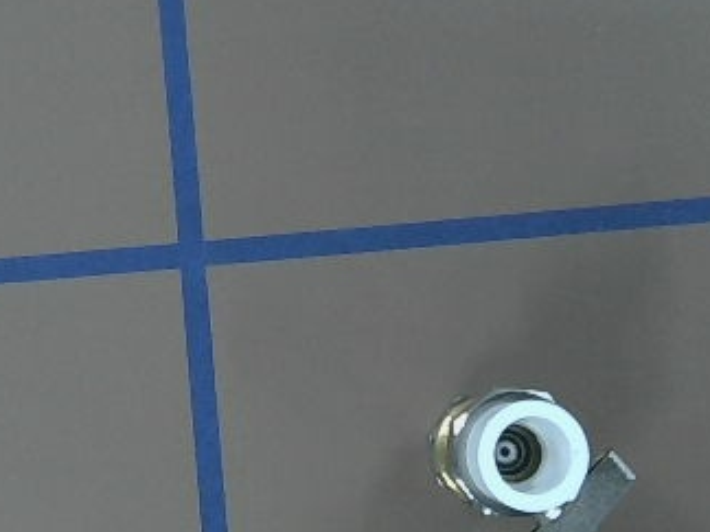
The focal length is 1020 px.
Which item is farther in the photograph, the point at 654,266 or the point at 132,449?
the point at 654,266

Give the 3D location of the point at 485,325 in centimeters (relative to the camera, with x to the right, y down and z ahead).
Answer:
(5.1, 2.3, 40.2)

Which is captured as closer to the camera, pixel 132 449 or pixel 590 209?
pixel 132 449

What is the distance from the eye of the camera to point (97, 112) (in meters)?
0.401

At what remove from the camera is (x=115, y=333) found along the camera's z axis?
39.0 centimetres

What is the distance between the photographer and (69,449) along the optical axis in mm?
383

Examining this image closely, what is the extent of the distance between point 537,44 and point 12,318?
0.233 metres

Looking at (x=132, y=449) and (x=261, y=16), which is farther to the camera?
(x=261, y=16)

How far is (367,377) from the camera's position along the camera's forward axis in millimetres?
396

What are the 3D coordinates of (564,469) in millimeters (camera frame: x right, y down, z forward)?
(63, 61, 306)

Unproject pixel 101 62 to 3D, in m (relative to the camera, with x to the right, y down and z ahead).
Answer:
(-0.100, -0.080, 0.404)

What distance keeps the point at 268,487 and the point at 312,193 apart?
0.116 meters

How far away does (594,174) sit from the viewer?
0.413 m

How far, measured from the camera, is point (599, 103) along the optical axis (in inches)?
16.43

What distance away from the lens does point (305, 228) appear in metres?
0.402

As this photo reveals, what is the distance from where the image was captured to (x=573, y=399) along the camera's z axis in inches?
15.79

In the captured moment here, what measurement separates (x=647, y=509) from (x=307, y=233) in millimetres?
171

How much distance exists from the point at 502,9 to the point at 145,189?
0.519 feet

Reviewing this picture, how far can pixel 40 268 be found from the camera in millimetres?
391

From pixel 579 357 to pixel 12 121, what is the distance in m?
0.241
